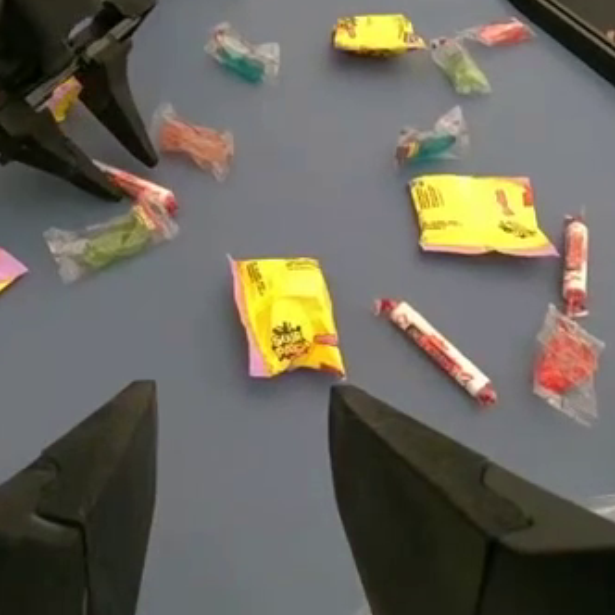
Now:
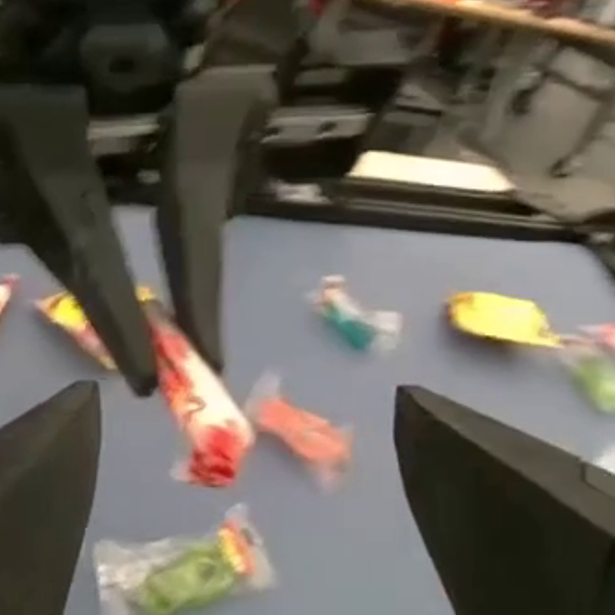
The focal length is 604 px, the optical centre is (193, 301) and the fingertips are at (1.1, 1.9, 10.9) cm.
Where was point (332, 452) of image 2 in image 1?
[221, 153]
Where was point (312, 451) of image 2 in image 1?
[206, 154]
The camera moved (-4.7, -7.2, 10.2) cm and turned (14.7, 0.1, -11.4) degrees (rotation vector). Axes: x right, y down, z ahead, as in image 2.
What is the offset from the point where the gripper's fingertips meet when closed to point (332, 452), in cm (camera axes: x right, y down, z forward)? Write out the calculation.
Match in image 1: (221, 153)
Lens distortion: small
Corrected for the turn = (221, 153) rotated by (-14.7, -0.1, 11.4) degrees = (232, 318)
Shift in y = 318 - 452 = -134 px
Pixels from centre = 318 - 301 = 17 px
Depth = (focal length × move down - pixels from centre × move ahead) / shift = (604 × (-7.2) - 17 × 10.2) / (-134) = (-4348.8 - 173.4) / (-134) = -4522.2 / (-134) = 33.7 cm
Right of the camera = (x - centre x) × depth / focal length = (332 - 193) × 33.7 / 604 = 7.8 cm
Down from the camera = (y - centre y) × depth / focal length = (452 - 301) × 33.7 / 604 = 8.4 cm
Offset = (right, down, depth) - fingertips = (7.8, 8.4, 33.7) - (1.1, 1.9, 10.9) = (6.7, 6.5, 22.8) cm
Would closing now pinch that exact spot? no
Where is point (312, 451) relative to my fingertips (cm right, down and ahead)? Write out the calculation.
Match in image 1: (206, 154)
Lens distortion: small
Corrected for the turn = (206, 154) rotated by (-14.7, -0.1, 11.4) degrees = (217, 316)
Shift in y = 316 - 451 = -135 px
Pixels from centre = 316 - 301 = 15 px
Depth = (focal length × move down - pixels from centre × move ahead) / shift = (604 × (-7.2) - 15 × 10.2) / (-135) = (-4348.8 - 153) / (-135) = -4501.8 / (-135) = 33.3 cm
Right of the camera = (x - centre x) × depth / focal length = (312 - 193) × 33.3 / 604 = 6.6 cm
Down from the camera = (y - centre y) × depth / focal length = (451 - 301) × 33.3 / 604 = 8.3 cm
Offset = (right, down, depth) - fingertips = (6.6, 8.3, 33.3) - (1.1, 1.9, 10.9) = (5.5, 6.4, 22.4) cm
Would closing now pinch that exact spot? no
